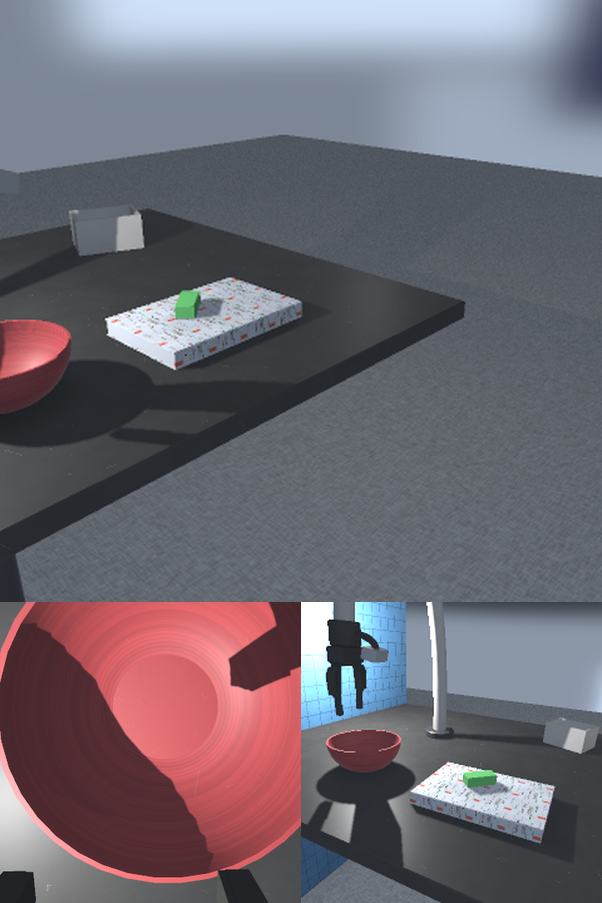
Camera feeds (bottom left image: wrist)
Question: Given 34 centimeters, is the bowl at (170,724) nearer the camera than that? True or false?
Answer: true

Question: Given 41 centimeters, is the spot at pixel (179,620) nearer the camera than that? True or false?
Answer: true

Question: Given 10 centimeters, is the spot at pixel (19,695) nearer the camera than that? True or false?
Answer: false

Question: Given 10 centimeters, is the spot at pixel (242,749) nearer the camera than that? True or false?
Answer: false

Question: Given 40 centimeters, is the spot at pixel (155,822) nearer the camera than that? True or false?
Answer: true

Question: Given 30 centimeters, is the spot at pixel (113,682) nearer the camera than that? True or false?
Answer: true

